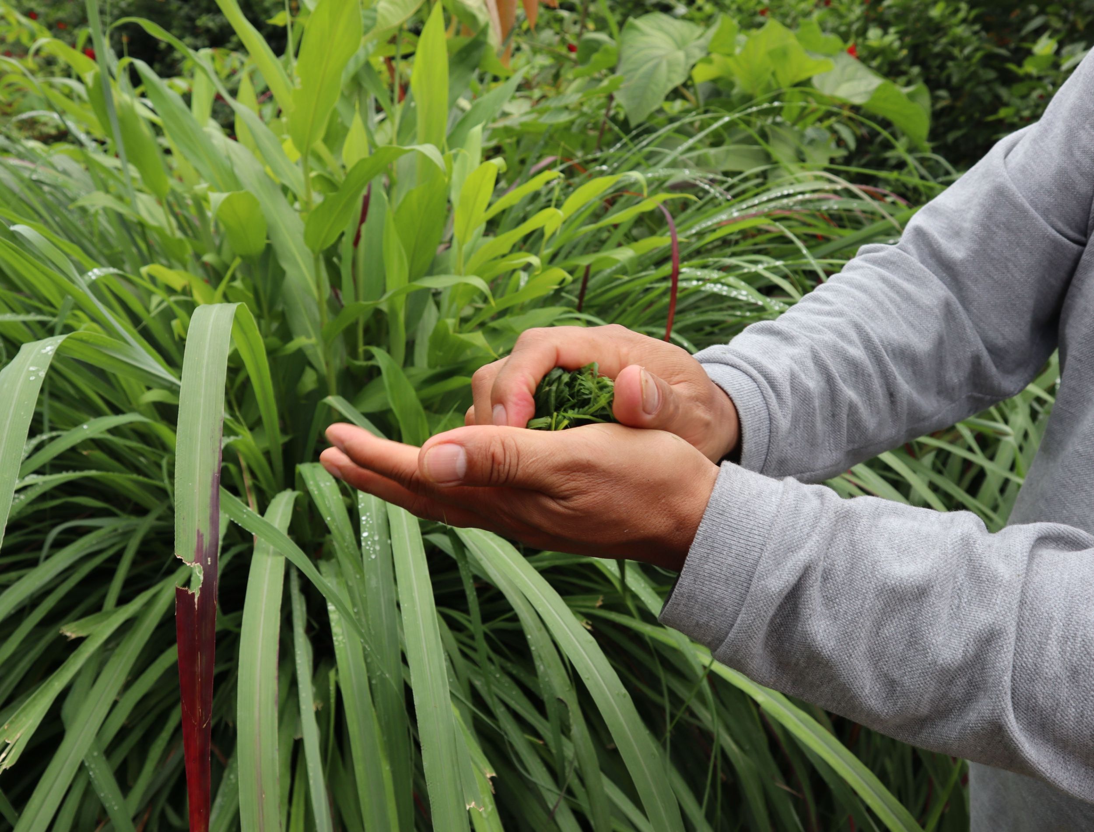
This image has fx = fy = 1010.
From the lens, the ribbed cuff near [724, 556] is about 46.9 cm away.
Comparing the surface at [1040, 693] with the surface at [867, 287], the object at greater depth is the surface at [867, 287].
From the viewpoint of this photo, the surface at [1059, 601] is 44.8 cm away.
